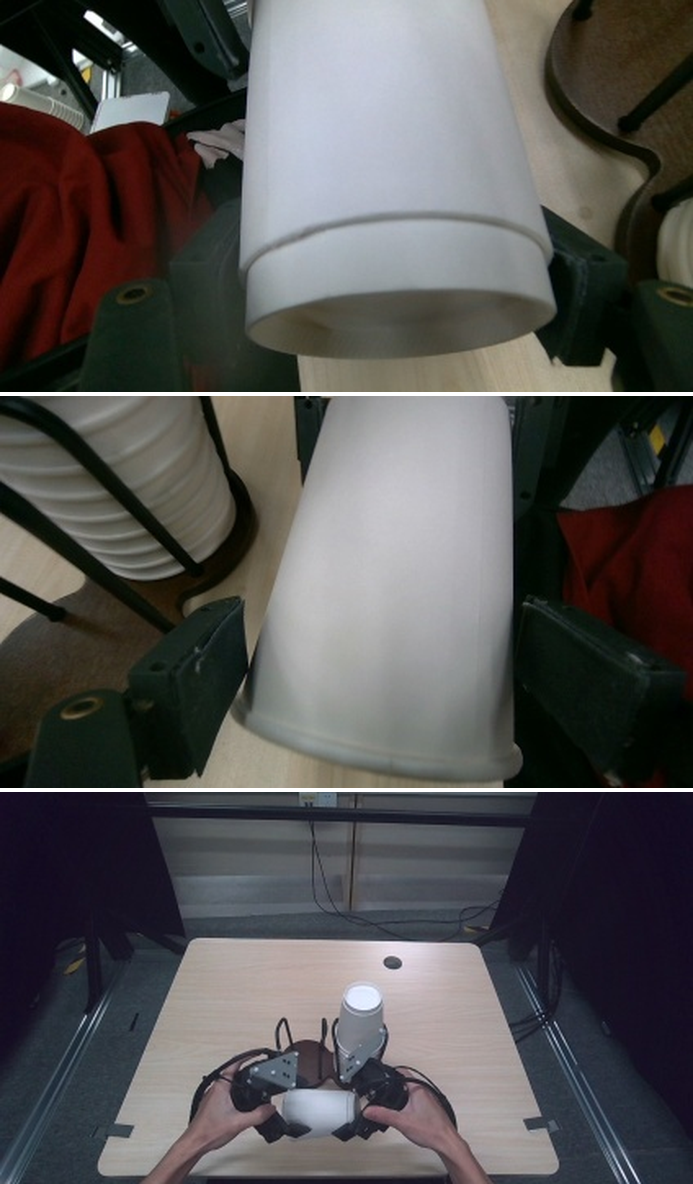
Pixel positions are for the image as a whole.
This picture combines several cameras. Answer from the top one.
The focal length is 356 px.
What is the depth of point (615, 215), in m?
0.159
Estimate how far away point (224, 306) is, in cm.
6.6
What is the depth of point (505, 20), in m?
0.204
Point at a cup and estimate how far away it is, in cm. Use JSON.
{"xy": [377, 164], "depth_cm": 5.3}
